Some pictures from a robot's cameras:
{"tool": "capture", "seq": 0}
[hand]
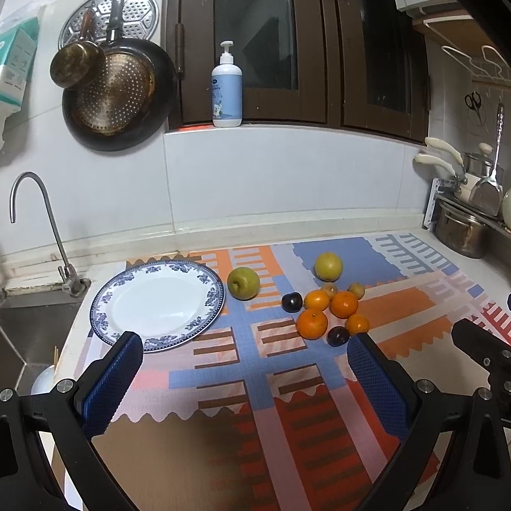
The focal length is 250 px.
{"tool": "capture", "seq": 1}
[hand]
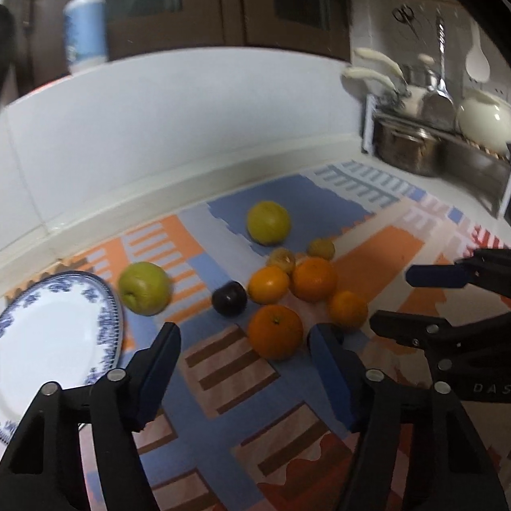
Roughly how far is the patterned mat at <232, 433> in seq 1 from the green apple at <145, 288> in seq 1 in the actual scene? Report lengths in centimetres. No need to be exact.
13
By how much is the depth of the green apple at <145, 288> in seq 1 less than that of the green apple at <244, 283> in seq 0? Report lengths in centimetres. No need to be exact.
16
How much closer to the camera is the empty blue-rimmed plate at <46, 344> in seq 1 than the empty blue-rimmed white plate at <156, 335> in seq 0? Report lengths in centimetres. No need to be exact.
12
